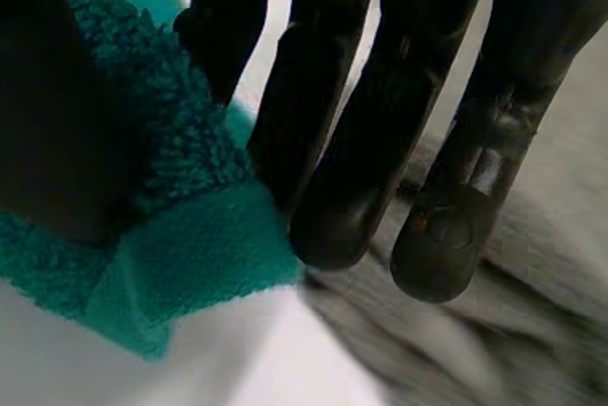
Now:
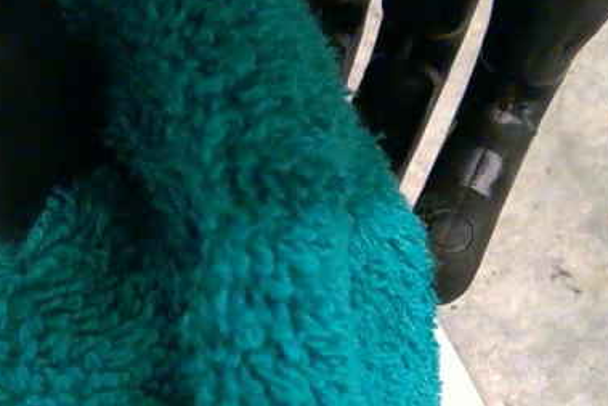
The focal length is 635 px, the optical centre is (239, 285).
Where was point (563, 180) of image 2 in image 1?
out of view
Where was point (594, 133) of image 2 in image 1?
out of view
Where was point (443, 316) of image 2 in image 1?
hidden
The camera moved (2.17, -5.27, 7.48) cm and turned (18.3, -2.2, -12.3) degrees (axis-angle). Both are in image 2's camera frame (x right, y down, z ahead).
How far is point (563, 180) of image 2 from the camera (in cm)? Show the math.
Same point in image 1: out of view, so can't triangulate
Depth by eye ≈ 50.3 cm
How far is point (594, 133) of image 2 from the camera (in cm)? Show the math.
Same point in image 1: out of view, so can't triangulate
Depth by eye ≈ 49.0 cm
